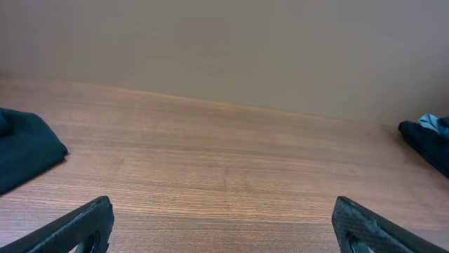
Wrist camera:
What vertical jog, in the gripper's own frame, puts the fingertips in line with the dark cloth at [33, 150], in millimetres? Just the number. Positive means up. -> -99
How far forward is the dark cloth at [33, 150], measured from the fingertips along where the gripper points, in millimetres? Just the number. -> 201
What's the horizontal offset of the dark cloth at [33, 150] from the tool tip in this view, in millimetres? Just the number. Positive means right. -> -272
